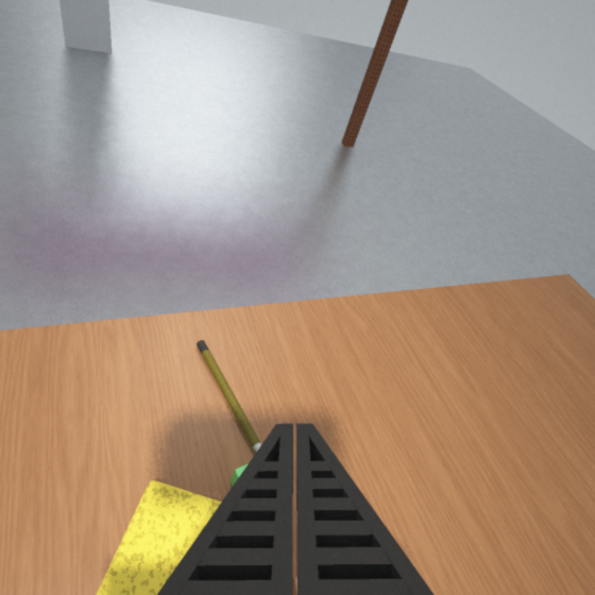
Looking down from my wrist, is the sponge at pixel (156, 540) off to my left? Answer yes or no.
yes

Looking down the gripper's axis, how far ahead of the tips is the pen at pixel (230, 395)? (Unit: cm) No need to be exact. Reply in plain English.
Measured along the approach axis, the fingertips are short of the pen at pixel (230, 395) by 26 cm.

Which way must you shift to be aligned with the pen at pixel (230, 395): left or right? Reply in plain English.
Relative to my fingers, the pen at pixel (230, 395) is on my left.

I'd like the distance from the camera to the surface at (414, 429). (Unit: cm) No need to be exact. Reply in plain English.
The estimated depth of the surface at (414, 429) from the camera is 44 cm.

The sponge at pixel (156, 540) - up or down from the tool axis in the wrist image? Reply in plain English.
In the camera picture, the jaws need to travel toward the sponge at pixel (156, 540) by going down.

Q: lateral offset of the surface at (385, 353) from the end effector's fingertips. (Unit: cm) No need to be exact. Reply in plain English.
Measured left/right from the fingertips, the surface at (385, 353) sits 11 cm to the right.

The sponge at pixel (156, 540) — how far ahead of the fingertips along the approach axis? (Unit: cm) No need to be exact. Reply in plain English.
Along where the gripper points, the separation between its tips and the sponge at pixel (156, 540) is 13 cm.

